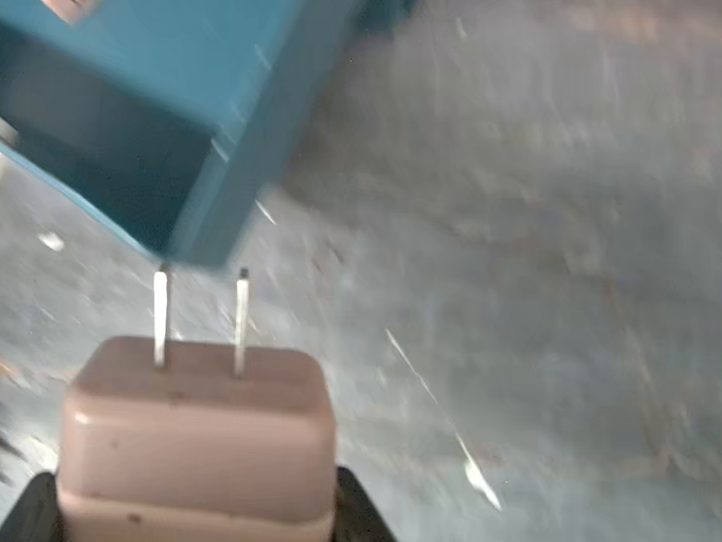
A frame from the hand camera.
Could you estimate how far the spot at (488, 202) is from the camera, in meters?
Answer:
I'd estimate 0.26 m.
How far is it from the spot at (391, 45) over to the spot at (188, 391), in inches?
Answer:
Close to 9 in.
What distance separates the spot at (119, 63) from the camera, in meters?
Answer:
0.19 m or so.
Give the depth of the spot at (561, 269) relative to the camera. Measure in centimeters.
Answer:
The spot at (561, 269) sits about 26 cm away.
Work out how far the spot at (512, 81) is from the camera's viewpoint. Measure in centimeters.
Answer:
About 27 cm.
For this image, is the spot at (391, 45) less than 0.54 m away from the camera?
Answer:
yep
